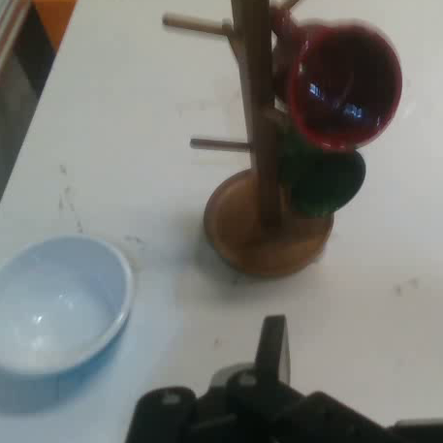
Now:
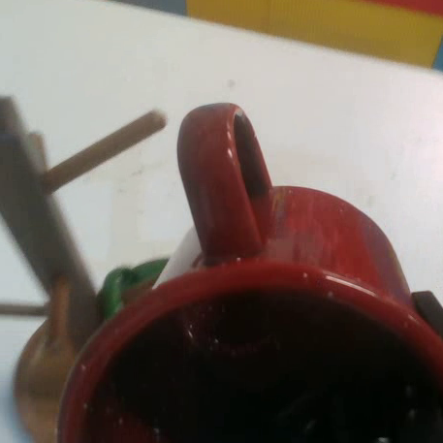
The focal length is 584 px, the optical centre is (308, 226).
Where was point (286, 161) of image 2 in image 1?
hidden
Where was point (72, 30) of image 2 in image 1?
[150, 7]
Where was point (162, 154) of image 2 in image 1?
hidden
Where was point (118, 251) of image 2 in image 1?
hidden
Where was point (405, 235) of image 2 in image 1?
[439, 100]
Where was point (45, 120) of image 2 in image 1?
[154, 72]
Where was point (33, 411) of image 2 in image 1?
[222, 242]
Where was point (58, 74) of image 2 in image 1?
[152, 39]
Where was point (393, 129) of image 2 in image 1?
[410, 32]
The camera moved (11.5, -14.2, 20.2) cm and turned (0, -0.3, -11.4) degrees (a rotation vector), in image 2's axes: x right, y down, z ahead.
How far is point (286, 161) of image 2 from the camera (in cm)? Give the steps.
In image 1: hidden, so can't triangulate
Depth by eye ≈ 63.7 cm
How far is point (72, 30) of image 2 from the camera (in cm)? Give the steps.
In image 1: (150, 7)
Lens distortion: small
Corrected for the turn = (150, 7) rotated by (0, 0.3, 11.4) degrees = (200, -19)
Parallax in x = 200 - 72 = 128 px
Pixels from centre = 200 - 308 = -108 px
Depth = (focal length * move right - pixels from centre * move ahead) / parallax = (584 * 11.5 - (-108) * 20.2) / 128 = (6716 - (-2181.6)) / 128 = 8897.6 / 128 = 69.5 cm
